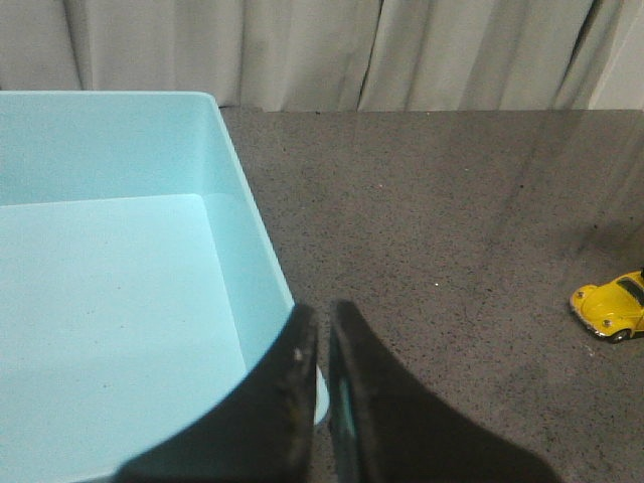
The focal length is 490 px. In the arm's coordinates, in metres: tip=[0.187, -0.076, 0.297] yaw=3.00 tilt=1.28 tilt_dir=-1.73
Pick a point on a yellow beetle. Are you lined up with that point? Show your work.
Yellow beetle: pixel (609, 309)
Spot straight below the gripper: below the image
Offset right in the image ≈ 0.253 m
Offset up in the image ≈ 0.207 m
Image right, in the arm's axes = (cos(yaw), sin(yaw)) = (cos(3.00), sin(3.00)) = (-0.990, 0.141)
Image up, in the arm's axes = (-sin(yaw), cos(yaw)) = (-0.141, -0.990)
Move = offset right × image right + offset up × image up = 0.253 × (-0.990, 0.141) + 0.207 × (-0.141, -0.990) = (-0.280, -0.169) m
Goal = tip + move = (0.187, -0.076) + (-0.280, -0.169) = (-0.093, -0.245) m
Distance to move = √((-0.280)² + (-0.169)²) = 0.327 m
Lined up (within 0.02 m)? 0.327 ≥ 0.02, so no
